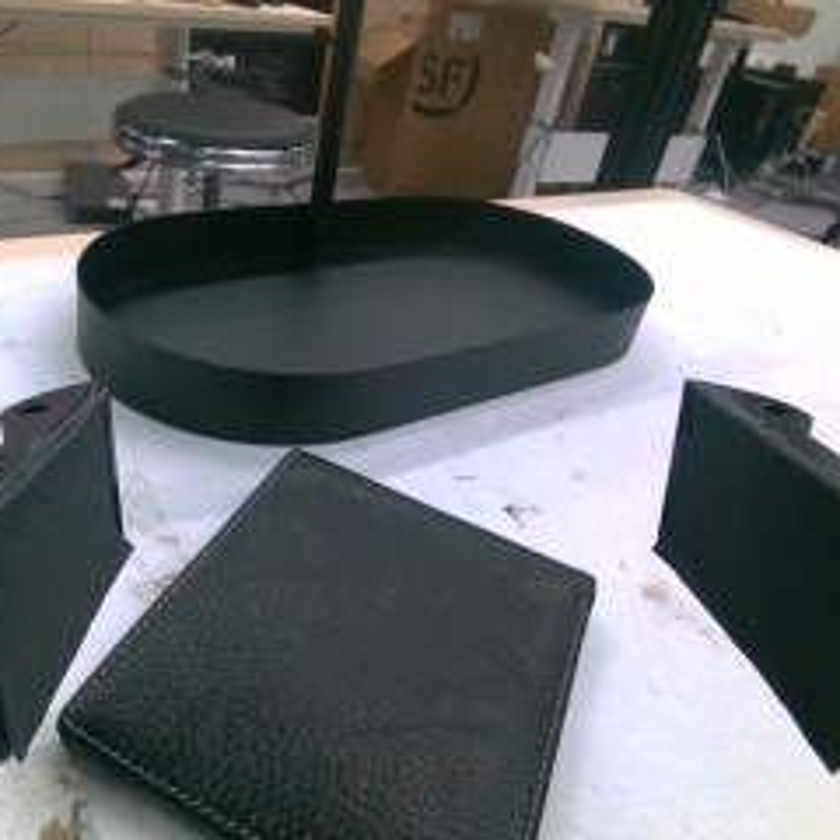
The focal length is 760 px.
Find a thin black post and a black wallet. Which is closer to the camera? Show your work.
Thin black post: at (649, 120), depth ~ 132.0 cm
Black wallet: at (327, 694), depth ~ 17.0 cm
Compare the depths: 17.0 < 132.0
Answer: black wallet
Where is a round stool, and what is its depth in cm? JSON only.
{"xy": [215, 131], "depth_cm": 112.2}
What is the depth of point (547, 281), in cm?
44.1
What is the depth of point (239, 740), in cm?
15.9
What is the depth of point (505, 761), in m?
0.164
